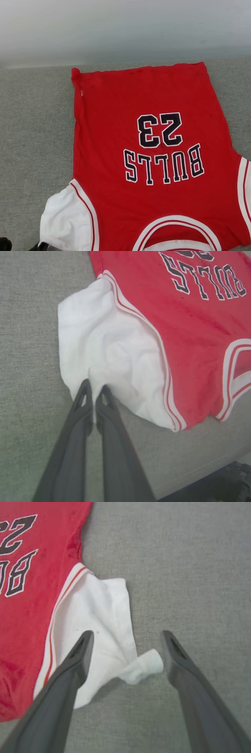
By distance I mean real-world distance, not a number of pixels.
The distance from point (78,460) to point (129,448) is 1.9cm.
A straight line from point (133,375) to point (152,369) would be 2.0cm long.
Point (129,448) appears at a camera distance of 6.5cm.
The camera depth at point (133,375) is 15.5cm.
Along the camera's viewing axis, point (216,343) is 21.3cm out.
